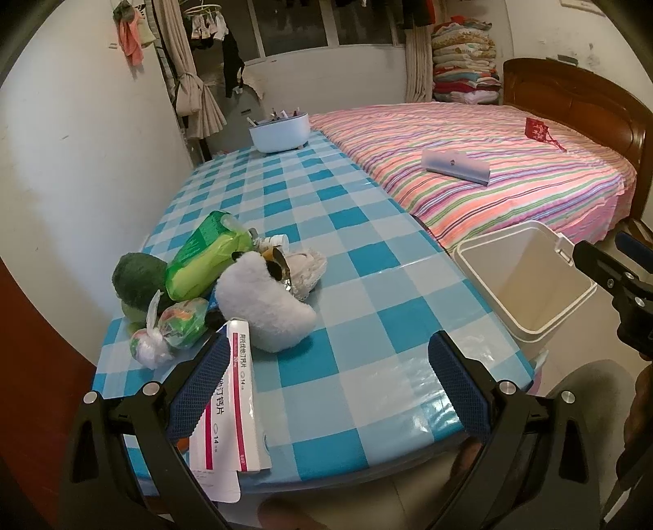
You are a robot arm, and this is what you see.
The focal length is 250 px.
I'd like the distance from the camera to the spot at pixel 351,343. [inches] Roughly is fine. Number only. 10
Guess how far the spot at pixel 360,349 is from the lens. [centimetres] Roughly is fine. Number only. 24
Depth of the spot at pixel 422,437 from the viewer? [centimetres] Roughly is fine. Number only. 16
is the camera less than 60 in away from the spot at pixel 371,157 yes
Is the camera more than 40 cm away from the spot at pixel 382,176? yes
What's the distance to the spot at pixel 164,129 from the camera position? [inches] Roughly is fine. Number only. 41
